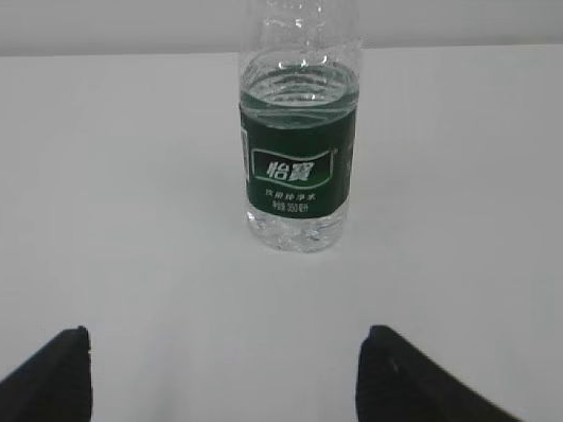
- distance, fingertips to the bottle at 300,159: 0.153 metres
